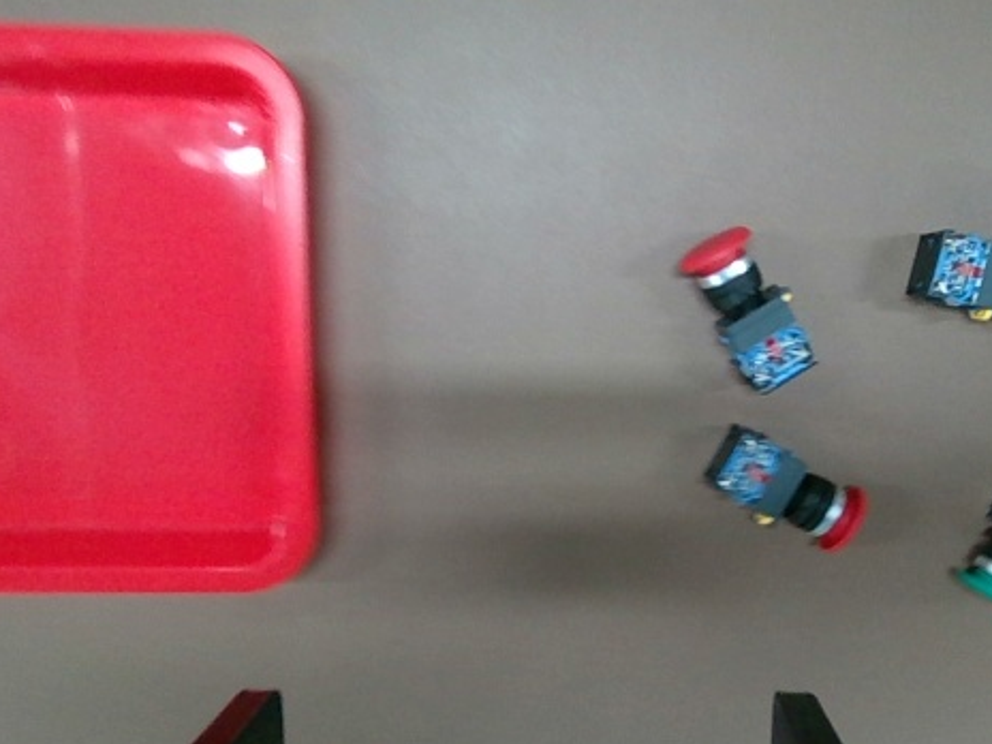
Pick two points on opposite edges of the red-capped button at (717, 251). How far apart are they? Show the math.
Actual size ≈ 3.7 cm
Edges: (681, 270), (751, 235)
Size in pixels = √((751 - 681)² + (270 - 235)²) = 78 px
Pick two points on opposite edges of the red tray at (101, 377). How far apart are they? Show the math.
Actual size ≈ 26.2 cm
Edges: (104, 31), (104, 589)
Size in pixels = 589 - 31 = 558 px
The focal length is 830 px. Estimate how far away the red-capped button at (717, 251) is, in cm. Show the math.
Depth = focal length × actual size / size in pixels = 830 × 3.7 / 78 = 39.4 cm
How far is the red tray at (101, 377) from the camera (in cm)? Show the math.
Depth = focal length × actual size / size in pixels = 830 × 26.2 / 558 = 39.0 cm
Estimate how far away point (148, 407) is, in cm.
42.1
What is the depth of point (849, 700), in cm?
47.1
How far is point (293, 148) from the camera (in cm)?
37.8
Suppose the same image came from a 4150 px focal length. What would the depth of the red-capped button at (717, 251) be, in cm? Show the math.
Depth = focal length × actual size / size in pixels = 4150 × 3.7 / 78 = 196.9 cm
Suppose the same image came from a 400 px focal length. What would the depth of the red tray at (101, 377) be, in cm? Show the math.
Depth = focal length × actual size / size in pixels = 400 × 26.2 / 558 = 18.8 cm
